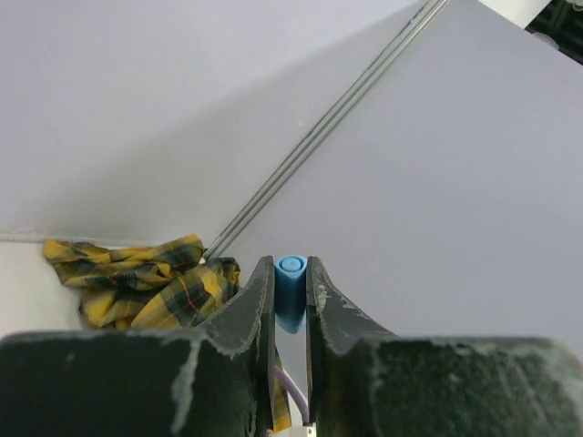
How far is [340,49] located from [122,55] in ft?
1.51

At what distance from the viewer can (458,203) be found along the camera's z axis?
79.8 cm

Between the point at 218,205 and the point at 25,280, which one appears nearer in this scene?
the point at 25,280

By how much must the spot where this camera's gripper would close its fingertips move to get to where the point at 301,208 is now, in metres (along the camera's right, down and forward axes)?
(0.013, -0.045, 0.797)

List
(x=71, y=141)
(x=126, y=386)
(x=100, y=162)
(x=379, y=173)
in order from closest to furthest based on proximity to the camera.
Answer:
(x=126, y=386) → (x=71, y=141) → (x=100, y=162) → (x=379, y=173)

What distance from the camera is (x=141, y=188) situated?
0.68 meters

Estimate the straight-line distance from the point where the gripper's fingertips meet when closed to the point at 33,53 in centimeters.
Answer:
44.4

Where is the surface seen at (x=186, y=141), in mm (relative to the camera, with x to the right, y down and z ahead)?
(-209, -144, 667)

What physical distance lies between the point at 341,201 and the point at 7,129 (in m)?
0.67

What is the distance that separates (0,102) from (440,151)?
796 millimetres

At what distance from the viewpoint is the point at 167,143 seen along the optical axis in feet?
2.10

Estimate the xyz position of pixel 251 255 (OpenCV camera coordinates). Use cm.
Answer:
(-12.6, 10.5, 99.2)

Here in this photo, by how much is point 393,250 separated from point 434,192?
166 mm

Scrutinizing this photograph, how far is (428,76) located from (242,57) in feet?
1.57

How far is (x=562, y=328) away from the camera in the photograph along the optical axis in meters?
0.70

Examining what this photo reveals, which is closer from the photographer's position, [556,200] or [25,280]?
[25,280]

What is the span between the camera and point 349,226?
2.926 ft

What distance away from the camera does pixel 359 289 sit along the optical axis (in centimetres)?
86.7

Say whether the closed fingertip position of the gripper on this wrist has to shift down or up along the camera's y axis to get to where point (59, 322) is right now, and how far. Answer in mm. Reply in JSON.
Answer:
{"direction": "down", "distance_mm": 135}

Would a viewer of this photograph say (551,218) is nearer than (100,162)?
No

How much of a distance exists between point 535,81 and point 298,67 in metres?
0.52

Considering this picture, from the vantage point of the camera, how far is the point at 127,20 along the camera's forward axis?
0.44m

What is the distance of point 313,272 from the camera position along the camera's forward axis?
12.0cm

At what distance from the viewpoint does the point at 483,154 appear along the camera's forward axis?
0.79 m

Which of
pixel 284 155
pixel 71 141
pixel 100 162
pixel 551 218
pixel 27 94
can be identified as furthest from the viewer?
pixel 284 155

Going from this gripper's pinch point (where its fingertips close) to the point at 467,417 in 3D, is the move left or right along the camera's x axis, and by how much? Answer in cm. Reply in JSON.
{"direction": "right", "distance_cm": 1.7}

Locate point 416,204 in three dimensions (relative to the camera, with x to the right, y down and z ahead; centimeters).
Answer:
(28.1, -3.2, 83.3)
